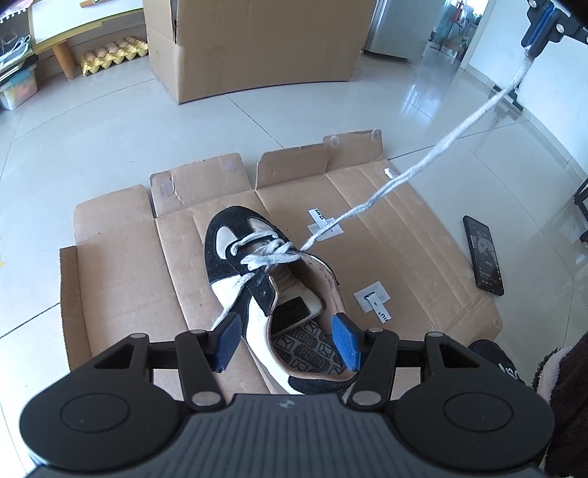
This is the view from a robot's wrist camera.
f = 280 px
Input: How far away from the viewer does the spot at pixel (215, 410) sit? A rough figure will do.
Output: 6 centimetres
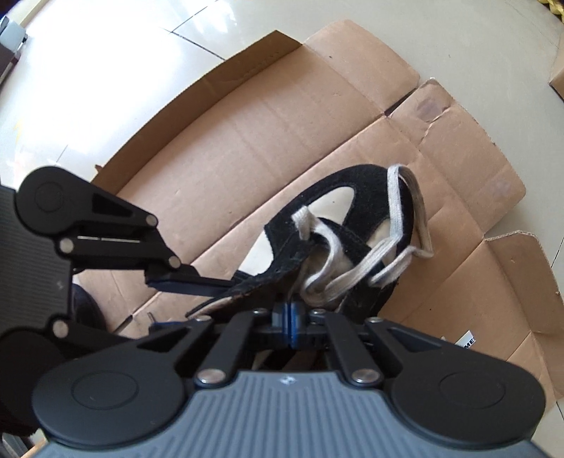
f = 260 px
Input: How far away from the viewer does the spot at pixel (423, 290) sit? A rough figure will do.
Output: 20 centimetres
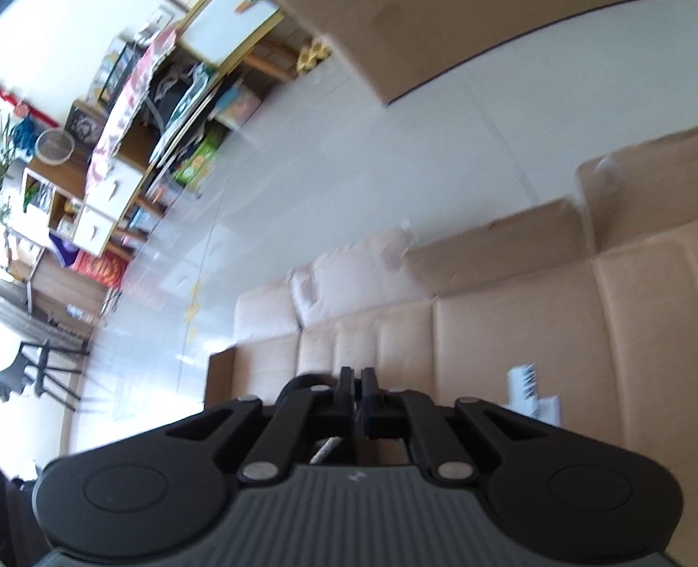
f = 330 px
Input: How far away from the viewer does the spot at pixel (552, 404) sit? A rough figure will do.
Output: 17 centimetres
